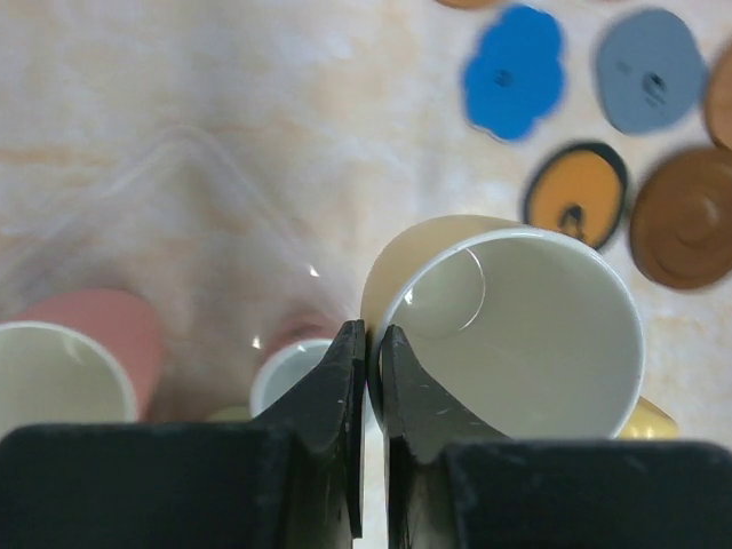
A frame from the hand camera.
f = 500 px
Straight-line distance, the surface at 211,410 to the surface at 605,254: 30.9 cm.
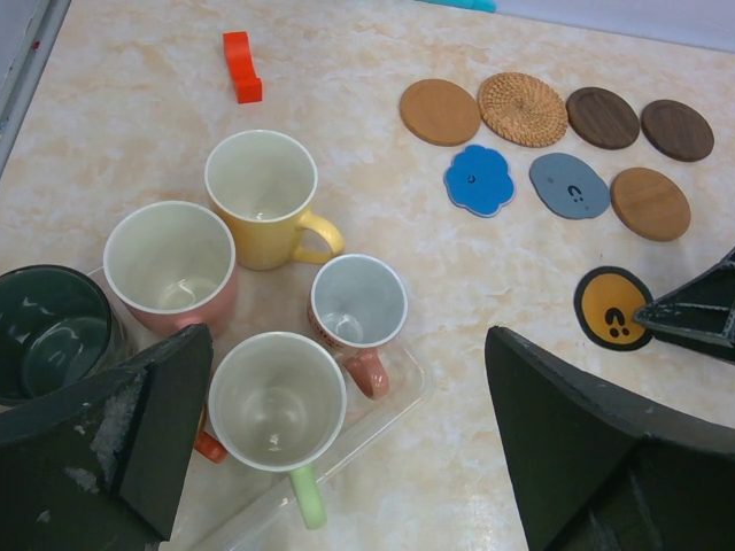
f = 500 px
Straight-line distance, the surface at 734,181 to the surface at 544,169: 24.1 cm.
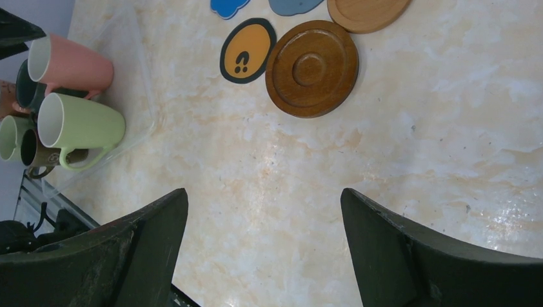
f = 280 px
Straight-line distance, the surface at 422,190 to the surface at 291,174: 13.7 cm.
